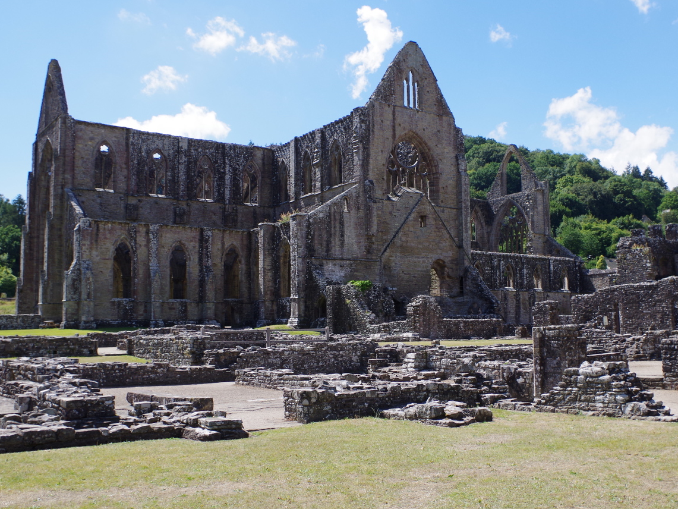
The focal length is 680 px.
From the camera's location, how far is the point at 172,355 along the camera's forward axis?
884 inches

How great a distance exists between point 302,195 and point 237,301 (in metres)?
9.92

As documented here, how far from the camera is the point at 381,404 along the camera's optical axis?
12.4m

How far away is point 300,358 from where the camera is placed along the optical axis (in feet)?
68.9

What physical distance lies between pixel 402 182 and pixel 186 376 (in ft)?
96.0

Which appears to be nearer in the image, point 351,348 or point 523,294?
point 351,348

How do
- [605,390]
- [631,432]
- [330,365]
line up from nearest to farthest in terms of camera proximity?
[631,432] → [605,390] → [330,365]

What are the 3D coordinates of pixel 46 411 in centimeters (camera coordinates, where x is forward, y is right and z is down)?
(1069, -455, 244)

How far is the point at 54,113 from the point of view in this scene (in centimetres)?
4654

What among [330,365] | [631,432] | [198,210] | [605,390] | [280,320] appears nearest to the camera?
[631,432]

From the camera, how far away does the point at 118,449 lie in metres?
8.74

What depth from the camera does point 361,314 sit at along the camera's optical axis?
33.5m

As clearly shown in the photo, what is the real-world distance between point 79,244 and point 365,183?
16.8 metres

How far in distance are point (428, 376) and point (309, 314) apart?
22503 mm

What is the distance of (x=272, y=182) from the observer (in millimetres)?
52897

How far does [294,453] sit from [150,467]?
1737 millimetres

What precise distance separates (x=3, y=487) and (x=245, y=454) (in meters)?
2.65

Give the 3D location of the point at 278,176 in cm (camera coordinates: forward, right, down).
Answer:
(5251, -463, -600)

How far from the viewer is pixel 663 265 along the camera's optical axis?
32.9 meters

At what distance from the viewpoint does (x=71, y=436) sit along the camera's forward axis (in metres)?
9.17

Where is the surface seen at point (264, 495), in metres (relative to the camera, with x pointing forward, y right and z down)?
(6.39, -0.70, 2.27)

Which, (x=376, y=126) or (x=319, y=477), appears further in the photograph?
(x=376, y=126)

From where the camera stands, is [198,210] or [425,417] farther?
[198,210]
